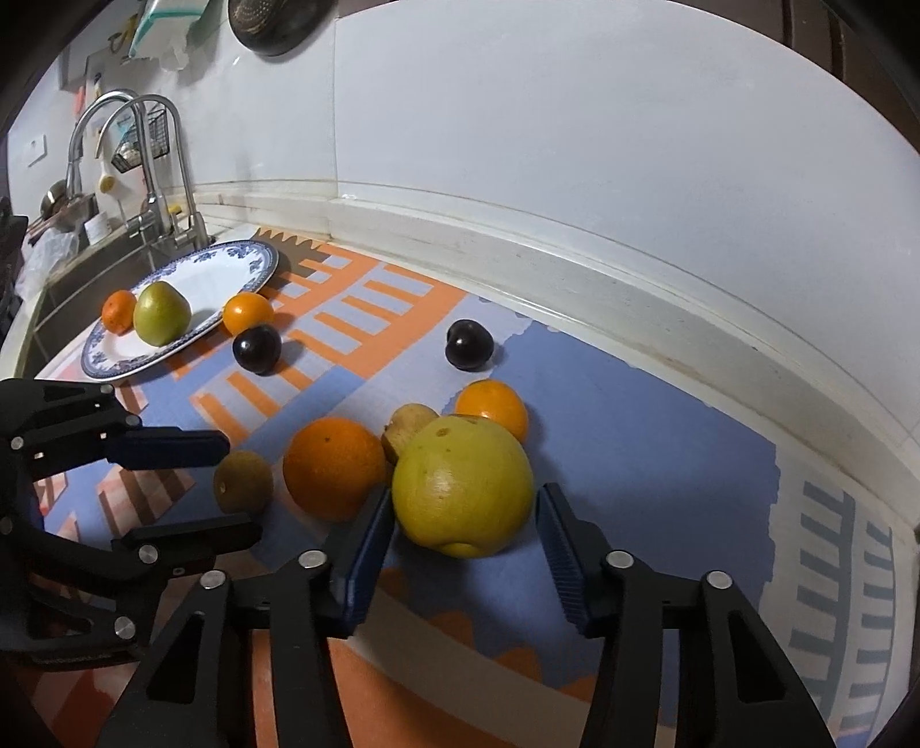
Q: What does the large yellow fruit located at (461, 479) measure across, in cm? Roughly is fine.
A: ~5 cm
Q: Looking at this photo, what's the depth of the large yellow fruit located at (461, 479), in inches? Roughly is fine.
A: ~4 in
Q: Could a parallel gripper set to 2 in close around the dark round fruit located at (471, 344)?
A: yep
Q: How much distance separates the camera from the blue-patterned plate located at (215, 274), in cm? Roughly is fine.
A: ~27 cm
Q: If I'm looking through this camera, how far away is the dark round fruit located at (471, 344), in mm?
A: ~184 mm
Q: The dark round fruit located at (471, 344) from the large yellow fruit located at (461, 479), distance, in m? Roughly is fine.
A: ~0.10 m
